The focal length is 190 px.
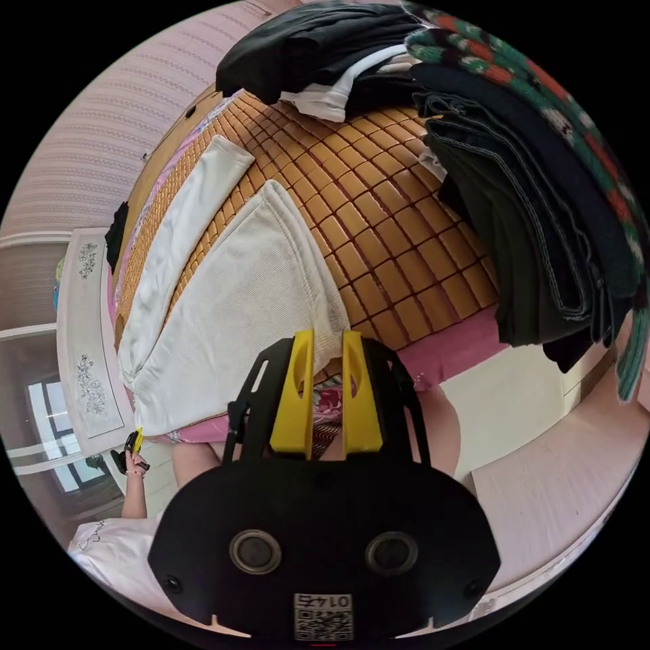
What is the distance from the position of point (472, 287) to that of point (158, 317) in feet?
1.83

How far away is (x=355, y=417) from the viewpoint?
68 mm

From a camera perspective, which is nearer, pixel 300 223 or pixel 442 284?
pixel 442 284

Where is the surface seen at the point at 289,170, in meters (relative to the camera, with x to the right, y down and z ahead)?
(-0.049, -0.209, 0.190)

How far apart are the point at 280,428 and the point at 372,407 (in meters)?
0.04

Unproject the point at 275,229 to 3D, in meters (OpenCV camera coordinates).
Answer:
(-0.056, -0.111, 0.185)

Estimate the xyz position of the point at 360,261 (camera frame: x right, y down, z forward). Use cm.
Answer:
(3.1, -6.6, 16.9)

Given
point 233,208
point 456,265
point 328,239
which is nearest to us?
point 456,265

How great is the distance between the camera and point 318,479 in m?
0.04

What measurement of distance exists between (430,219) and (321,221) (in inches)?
4.25

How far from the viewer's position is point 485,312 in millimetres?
128

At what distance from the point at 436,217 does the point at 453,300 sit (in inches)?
3.02

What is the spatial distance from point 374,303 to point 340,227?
8.4cm

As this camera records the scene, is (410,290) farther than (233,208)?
No

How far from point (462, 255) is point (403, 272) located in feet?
0.18

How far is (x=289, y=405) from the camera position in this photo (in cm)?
7.2

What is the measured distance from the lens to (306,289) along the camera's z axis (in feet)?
0.58

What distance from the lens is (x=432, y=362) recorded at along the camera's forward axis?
16.2cm

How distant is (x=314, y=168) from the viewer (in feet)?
0.58

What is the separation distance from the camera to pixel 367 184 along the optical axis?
155 millimetres

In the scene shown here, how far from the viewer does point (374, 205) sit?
0.16m

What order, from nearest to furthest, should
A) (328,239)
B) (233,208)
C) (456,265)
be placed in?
(456,265) → (328,239) → (233,208)

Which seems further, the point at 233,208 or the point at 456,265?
the point at 233,208
